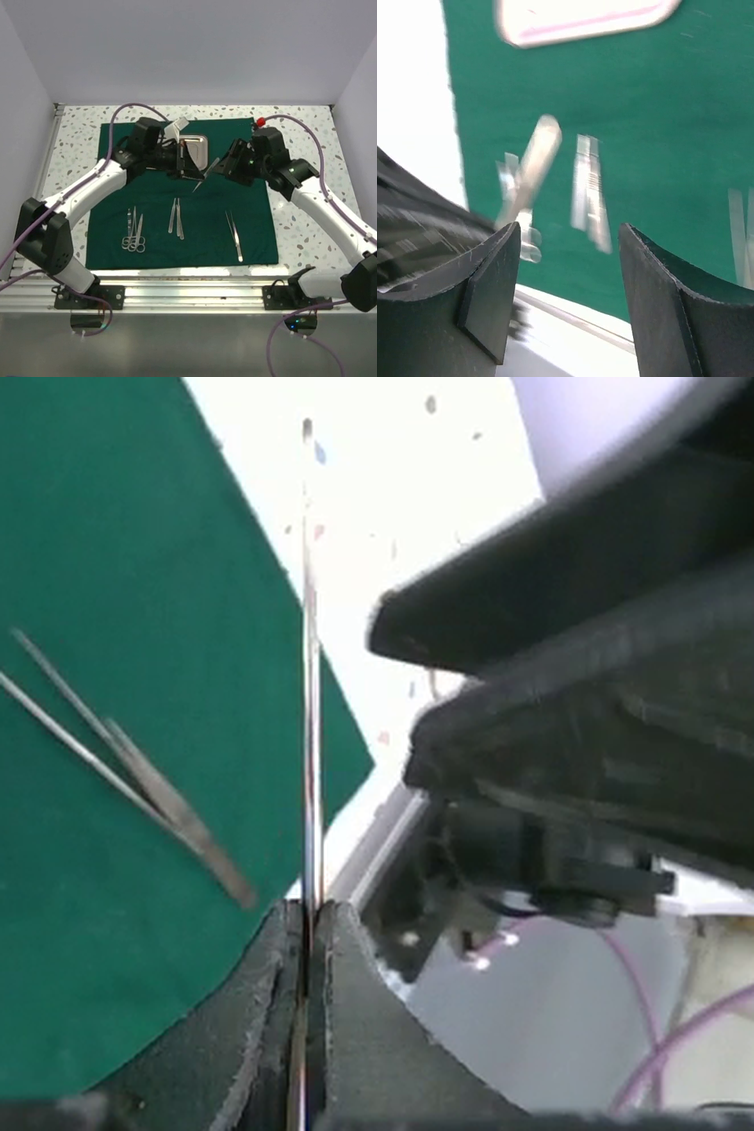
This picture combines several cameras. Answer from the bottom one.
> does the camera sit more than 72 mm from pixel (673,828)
yep
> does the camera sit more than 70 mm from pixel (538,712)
yep
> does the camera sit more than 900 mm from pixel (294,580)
nope
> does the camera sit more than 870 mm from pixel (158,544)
nope
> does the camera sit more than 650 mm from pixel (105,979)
nope
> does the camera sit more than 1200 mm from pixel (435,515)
nope
